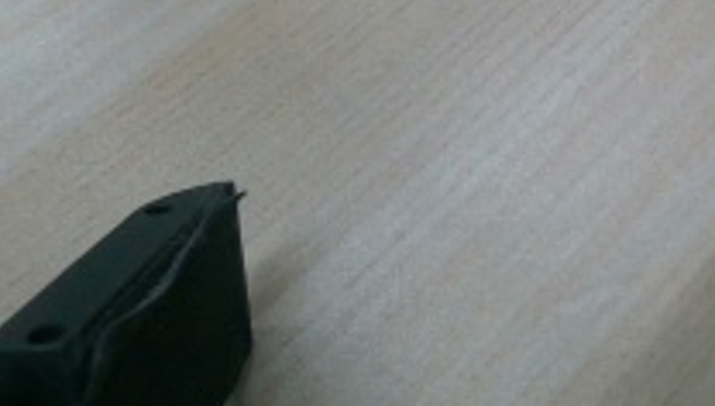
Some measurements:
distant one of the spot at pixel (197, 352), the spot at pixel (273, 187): The spot at pixel (273, 187)
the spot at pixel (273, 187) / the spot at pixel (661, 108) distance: 6cm
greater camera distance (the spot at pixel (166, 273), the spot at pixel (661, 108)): The spot at pixel (661, 108)
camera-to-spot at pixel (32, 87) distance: 14cm
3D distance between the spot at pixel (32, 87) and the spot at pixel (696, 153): 11cm
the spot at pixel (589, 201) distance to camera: 11cm
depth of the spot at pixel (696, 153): 11cm
